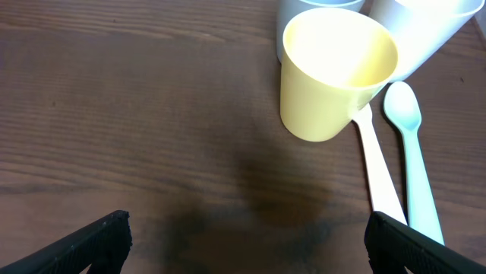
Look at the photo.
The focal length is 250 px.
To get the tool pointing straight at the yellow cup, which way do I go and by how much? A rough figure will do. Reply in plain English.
0.08 meters right and 0.04 meters up to line up with the yellow cup.
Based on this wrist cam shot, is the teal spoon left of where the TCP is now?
No
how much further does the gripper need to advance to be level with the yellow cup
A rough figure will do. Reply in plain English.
0.14 meters.
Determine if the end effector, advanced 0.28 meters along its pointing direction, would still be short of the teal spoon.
No
